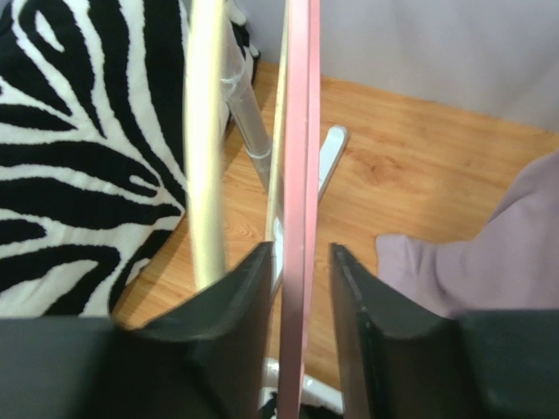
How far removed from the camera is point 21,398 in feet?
0.104

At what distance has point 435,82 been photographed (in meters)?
0.583

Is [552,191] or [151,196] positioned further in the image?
[151,196]

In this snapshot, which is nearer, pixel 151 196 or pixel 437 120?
pixel 151 196

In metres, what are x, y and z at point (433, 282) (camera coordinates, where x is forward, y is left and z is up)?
(0.431, -0.181, -0.086)

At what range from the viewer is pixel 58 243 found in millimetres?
468

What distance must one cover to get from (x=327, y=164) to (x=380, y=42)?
0.661 ft

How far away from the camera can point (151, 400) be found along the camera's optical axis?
4.2 centimetres

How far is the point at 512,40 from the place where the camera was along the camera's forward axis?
462 millimetres

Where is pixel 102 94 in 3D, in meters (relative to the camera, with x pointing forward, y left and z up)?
(0.474, 0.216, 0.141)

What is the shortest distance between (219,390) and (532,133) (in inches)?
25.95

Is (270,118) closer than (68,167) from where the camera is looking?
No

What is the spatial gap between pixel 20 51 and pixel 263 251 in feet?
1.557

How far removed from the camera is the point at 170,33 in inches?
19.96

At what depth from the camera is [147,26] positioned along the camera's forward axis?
491 mm

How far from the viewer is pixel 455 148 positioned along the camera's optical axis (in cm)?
57.8

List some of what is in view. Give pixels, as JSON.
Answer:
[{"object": "bar", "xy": [301, 254]}]

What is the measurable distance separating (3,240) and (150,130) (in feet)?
0.684
